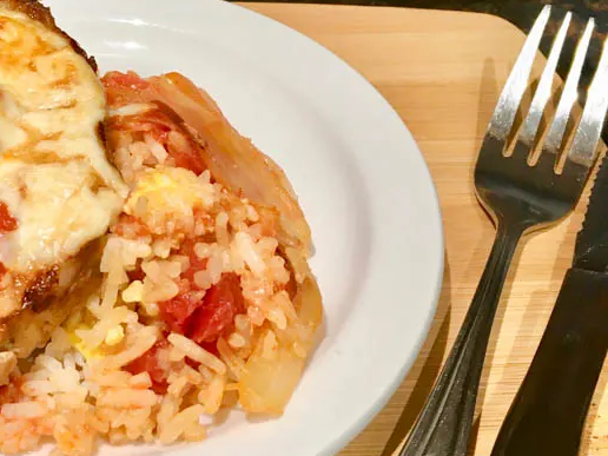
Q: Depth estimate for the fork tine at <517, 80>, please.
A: About 45.6cm from the camera.
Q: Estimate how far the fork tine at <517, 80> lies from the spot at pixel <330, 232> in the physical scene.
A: Straight line: 8.3cm.
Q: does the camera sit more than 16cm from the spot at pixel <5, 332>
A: yes
